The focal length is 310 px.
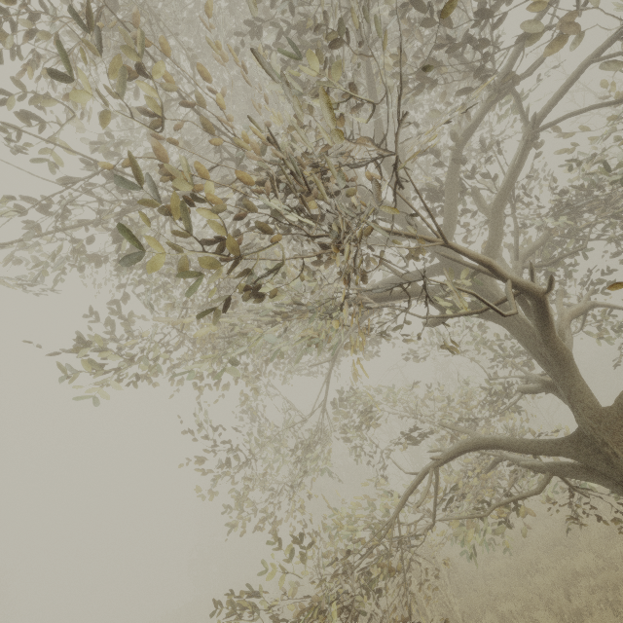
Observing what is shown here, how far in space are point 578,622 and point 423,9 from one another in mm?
12166

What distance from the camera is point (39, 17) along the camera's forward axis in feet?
9.48

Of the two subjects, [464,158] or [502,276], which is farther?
[464,158]

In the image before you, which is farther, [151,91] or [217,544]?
[217,544]

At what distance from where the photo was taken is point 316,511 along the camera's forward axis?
25.5 m

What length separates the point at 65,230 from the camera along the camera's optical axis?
4.27 m

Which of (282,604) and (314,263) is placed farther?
(282,604)

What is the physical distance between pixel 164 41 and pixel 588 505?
18.5 m

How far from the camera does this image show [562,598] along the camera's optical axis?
759 cm

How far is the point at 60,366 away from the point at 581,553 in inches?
484

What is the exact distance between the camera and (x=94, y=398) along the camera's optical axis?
342 centimetres

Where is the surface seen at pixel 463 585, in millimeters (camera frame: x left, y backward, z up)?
(-4872, -9961, -8763)

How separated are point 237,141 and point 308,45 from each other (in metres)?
3.56

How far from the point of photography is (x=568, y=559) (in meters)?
8.55

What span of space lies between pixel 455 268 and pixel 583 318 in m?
2.98

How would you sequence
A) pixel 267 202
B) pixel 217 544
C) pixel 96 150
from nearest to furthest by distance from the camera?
pixel 267 202 → pixel 96 150 → pixel 217 544

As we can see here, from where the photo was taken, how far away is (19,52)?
3084 millimetres

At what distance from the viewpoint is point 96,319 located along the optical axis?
219 inches

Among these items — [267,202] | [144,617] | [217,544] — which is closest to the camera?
[267,202]

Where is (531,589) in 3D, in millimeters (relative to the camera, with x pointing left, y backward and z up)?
(-6011, -8492, -7577)

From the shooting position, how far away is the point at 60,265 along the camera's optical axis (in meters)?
4.51

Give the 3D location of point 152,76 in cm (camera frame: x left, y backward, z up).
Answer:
(130, -254, 192)
